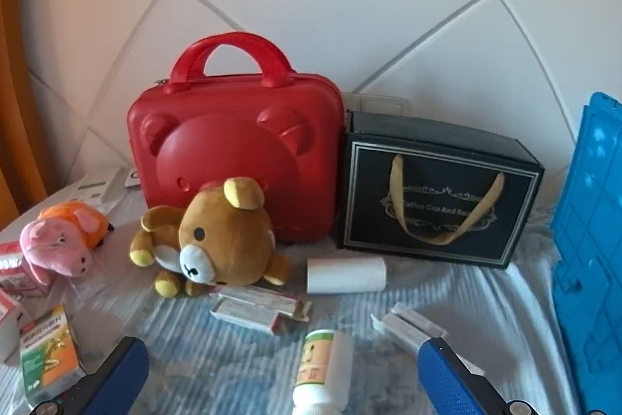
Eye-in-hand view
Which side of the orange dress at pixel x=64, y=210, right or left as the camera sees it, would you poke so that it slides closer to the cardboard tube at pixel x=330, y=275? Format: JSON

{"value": "left"}

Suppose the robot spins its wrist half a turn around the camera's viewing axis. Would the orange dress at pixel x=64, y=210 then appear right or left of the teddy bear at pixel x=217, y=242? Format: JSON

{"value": "right"}

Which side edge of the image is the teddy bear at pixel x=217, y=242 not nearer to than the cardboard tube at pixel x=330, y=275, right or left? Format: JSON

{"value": "right"}

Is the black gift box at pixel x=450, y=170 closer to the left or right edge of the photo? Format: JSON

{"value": "right"}

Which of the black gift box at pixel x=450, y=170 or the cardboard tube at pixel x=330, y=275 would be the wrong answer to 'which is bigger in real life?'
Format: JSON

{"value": "the cardboard tube"}

